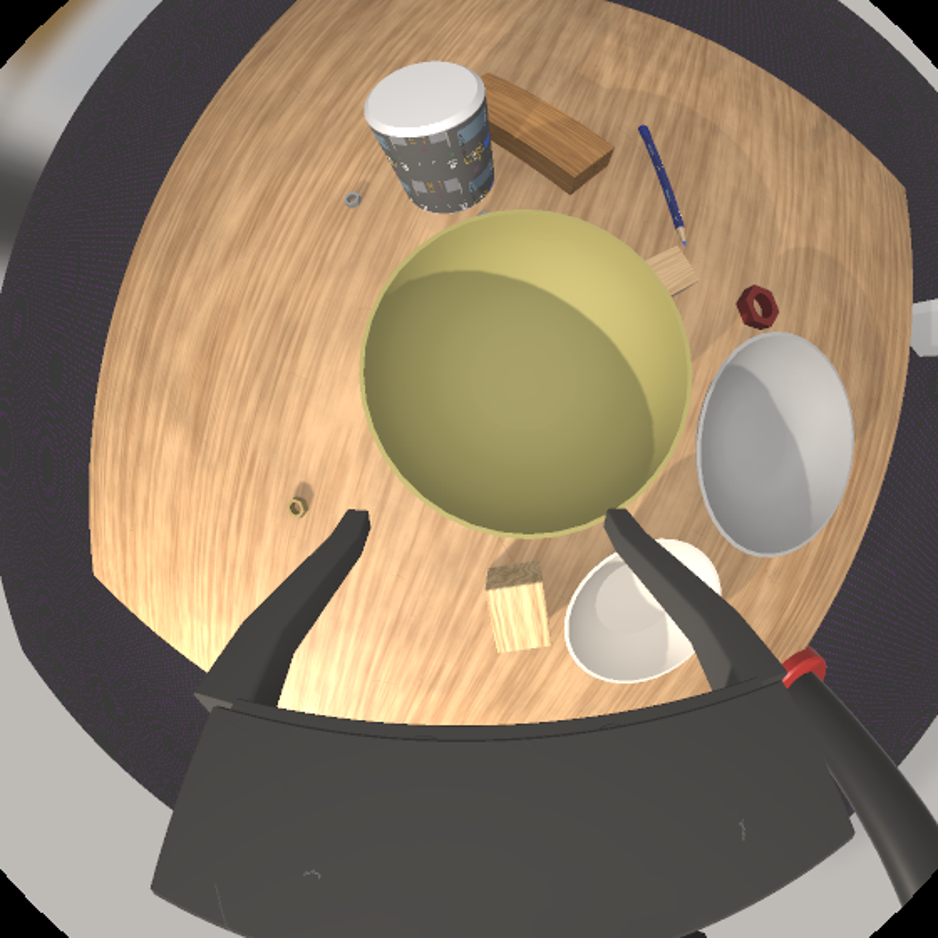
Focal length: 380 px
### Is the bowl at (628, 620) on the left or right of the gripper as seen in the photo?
My answer: right.

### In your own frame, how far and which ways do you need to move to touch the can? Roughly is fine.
Travel 1 in left, 7 in up and 4 in forward.

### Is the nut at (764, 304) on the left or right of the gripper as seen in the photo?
That's right.

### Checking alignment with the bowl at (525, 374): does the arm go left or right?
right

